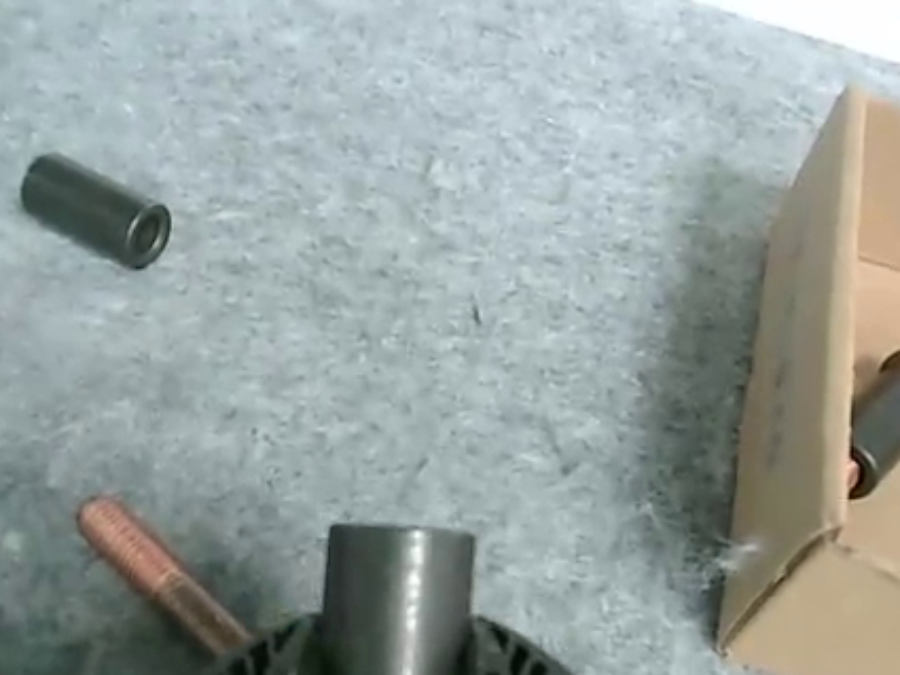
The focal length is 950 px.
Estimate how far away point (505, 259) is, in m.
0.27
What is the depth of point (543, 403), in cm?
24.0
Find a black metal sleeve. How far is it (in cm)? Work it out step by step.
Position in the image: (106, 216)
Edges: (80, 240), (110, 180)
Size in the image = sqrt((110 - 80)**2 + (240 - 180)**2) = 67 px
Actual size ~ 1.7 cm
Distance = focal length * actual size / size in the image = 950 * 1.7 / 67 = 24.1 cm
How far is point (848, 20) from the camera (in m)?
0.37
